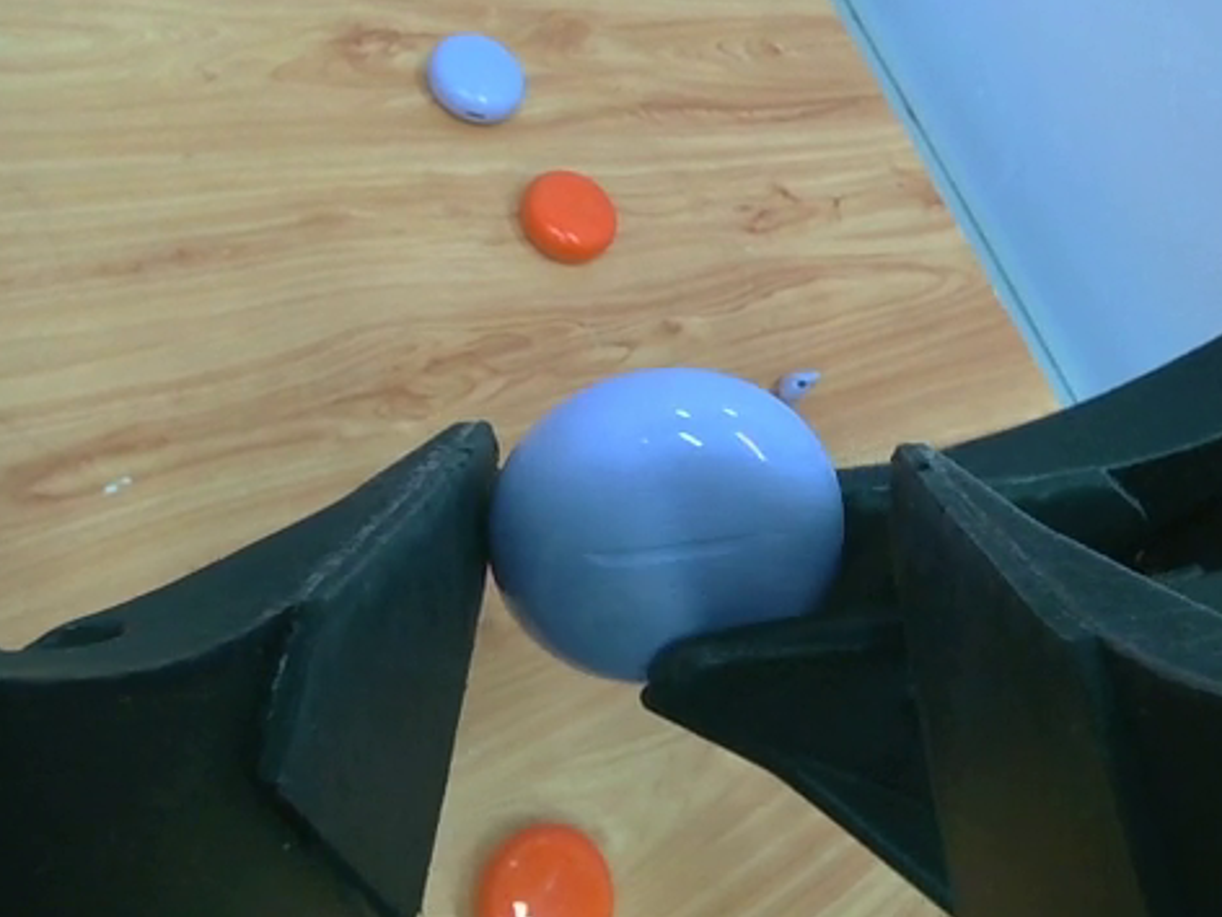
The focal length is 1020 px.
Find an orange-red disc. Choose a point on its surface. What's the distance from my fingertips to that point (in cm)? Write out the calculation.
Where the fingertips would meet: at (686, 461), depth ≈ 14.9 cm
Orange-red disc: at (547, 882), depth ≈ 34.6 cm
Forward = object depth - fingertip depth = 34.6 - 14.9 = 19.7 cm
Right of the fingertips ≈ -4.9 cm
Down from the fingertips ≈ 17.0 cm
Straight-line distance = √(forward² + right² + down²) = √(19.7² + (-4.9)² + 17.0²) = 26.5 cm
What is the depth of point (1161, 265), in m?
0.682
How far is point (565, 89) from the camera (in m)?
0.563
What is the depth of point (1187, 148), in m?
0.655
